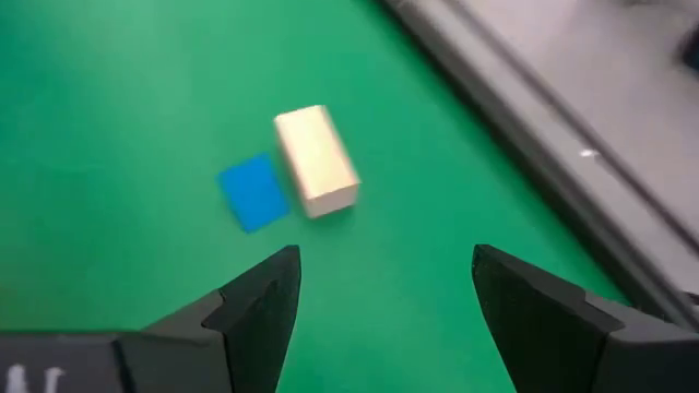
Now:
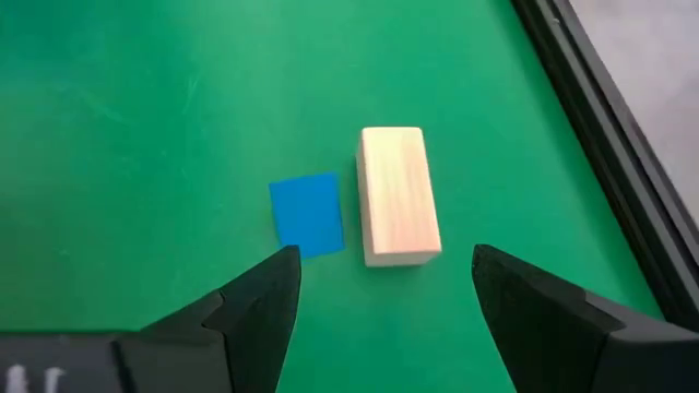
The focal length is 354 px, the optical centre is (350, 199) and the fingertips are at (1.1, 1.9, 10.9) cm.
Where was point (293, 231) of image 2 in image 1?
[246, 207]
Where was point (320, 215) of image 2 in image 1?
[263, 187]
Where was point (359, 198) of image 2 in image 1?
[288, 167]
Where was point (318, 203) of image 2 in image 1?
[258, 178]
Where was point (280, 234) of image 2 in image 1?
[236, 211]
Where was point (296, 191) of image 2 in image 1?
[239, 172]
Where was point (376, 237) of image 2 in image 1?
[307, 187]
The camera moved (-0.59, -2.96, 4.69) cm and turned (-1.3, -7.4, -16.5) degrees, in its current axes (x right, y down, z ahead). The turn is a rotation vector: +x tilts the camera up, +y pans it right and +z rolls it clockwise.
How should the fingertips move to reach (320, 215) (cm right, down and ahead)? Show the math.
Match in image 1: (263, 187)
Lens distortion: small
With the camera's turn undone = (263, 187) rotated by (1.3, 7.4, 16.5) degrees = (317, 162)
Parallax in y = 162 - 215 = -53 px
Pixels from centre = 162 - 199 = -37 px
Depth = (focal length * move down - pixels from centre * move ahead) / parallax = (354 * (-2.96) - (-37) * 4.69) / (-53) = (-1047.84 - (-173.53)) / (-53) = -874.31 / (-53) = 16.5 cm
Right of the camera = (x - centre x) * depth / focal length = (320 - 350) * 16.5 / 354 = -1.4 cm
Down from the camera = (y - centre y) * depth / focal length = (215 - 199) * 16.5 / 354 = 0.7 cm
From the fingertips = (right, down, depth) - fingertips = (-1.4, 0.7, 16.5) - (1.1, 1.9, 10.9) = (-2.5, -1.2, 5.6) cm
Would the fingertips close on that exact spot? no
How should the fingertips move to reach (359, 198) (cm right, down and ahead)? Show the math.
Match in image 1: (288, 167)
Lens distortion: small
With the camera's turn undone = (288, 167) rotated by (1.3, 7.4, 16.5) degrees = (346, 150)
Parallax in y = 150 - 198 = -48 px
Pixels from centre = 150 - 199 = -49 px
Depth = (focal length * move down - pixels from centre * move ahead) / parallax = (354 * (-2.96) - (-49) * 4.69) / (-48) = (-1047.84 - (-229.81)) / (-48) = -818.03 / (-48) = 17.0 cm
Right of the camera = (x - centre x) * depth / focal length = (359 - 350) * 17.0 / 354 = 0.4 cm
Down from the camera = (y - centre y) * depth / focal length = (198 - 199) * 17.0 / 354 = 0.0 cm
From the fingertips = (right, down, depth) - fingertips = (0.4, 0.0, 17.0) - (1.1, 1.9, 10.9) = (-0.7, -1.9, 6.1) cm
Would the fingertips close on that exact spot? no
